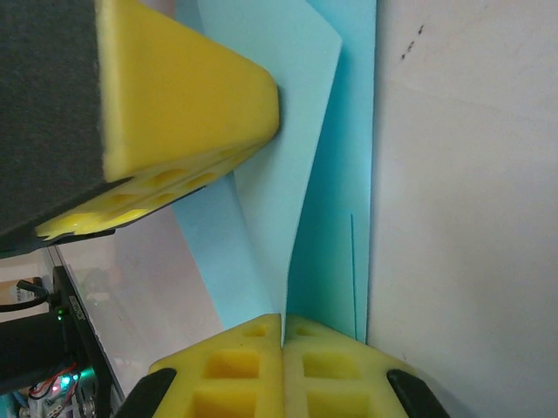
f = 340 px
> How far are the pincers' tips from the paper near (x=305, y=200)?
About 1.4 in
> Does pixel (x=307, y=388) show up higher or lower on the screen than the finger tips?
Lower
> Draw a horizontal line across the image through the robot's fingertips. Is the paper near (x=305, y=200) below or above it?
Above
